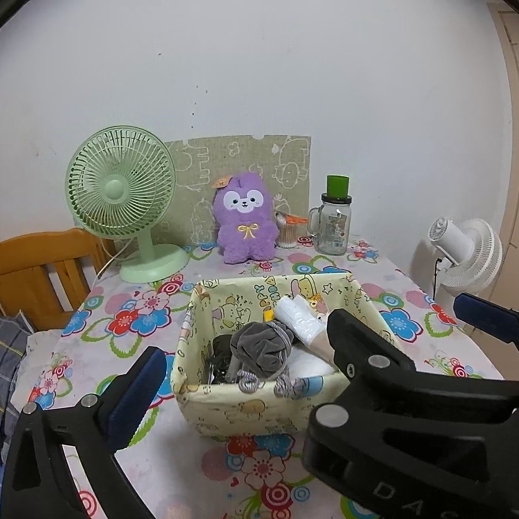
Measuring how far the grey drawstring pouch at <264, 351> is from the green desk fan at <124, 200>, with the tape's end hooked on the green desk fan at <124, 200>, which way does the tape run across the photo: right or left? Right.
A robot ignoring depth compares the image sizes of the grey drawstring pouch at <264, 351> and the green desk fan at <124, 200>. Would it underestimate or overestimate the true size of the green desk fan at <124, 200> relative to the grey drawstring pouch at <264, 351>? Underestimate.
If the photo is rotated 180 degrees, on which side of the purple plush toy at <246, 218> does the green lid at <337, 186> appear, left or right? Left.
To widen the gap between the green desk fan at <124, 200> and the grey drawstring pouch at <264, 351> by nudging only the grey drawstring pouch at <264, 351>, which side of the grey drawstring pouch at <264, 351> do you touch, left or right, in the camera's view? Left.
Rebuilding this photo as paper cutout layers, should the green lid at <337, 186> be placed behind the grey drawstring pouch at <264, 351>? Yes.
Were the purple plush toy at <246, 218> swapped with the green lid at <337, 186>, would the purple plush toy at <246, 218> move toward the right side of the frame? Yes.
